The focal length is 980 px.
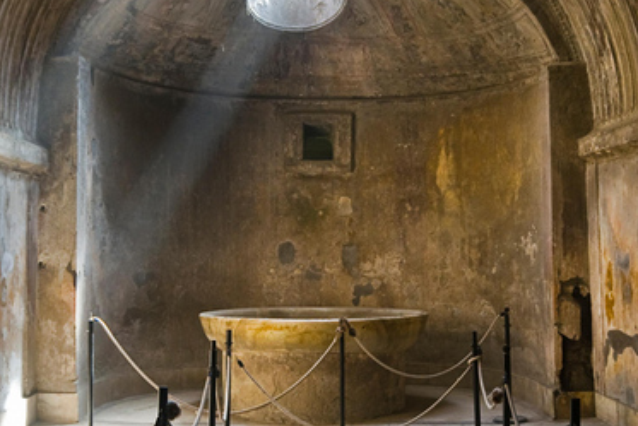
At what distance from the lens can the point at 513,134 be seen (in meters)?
13.2

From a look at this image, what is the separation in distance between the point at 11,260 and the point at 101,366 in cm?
252

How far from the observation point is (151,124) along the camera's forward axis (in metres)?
14.0

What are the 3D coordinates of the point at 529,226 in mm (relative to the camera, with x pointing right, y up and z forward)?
(2785, -178, 12913)

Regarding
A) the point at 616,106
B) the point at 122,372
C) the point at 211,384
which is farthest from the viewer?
the point at 122,372

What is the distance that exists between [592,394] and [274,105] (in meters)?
6.42

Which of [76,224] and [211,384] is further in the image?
[76,224]

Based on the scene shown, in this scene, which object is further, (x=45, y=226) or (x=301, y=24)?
(x=301, y=24)

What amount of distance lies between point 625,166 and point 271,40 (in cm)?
609

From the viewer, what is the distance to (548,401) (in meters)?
11.7

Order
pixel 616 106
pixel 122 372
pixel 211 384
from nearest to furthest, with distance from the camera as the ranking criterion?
pixel 211 384, pixel 616 106, pixel 122 372

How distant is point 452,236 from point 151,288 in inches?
174

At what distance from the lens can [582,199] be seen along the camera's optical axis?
463 inches

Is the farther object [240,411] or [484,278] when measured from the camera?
[484,278]

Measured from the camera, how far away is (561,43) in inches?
459

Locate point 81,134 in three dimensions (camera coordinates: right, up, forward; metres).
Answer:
(-2.84, 0.94, 11.63)

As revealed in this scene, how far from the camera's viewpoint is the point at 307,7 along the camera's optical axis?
47.8ft

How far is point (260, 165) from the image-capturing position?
15.0 metres

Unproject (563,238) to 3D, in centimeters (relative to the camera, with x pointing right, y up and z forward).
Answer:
(294, -31, 1174)

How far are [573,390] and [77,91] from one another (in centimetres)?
685

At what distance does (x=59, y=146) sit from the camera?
11.5 m

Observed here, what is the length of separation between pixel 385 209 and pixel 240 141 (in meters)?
2.46

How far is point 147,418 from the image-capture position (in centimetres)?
1173
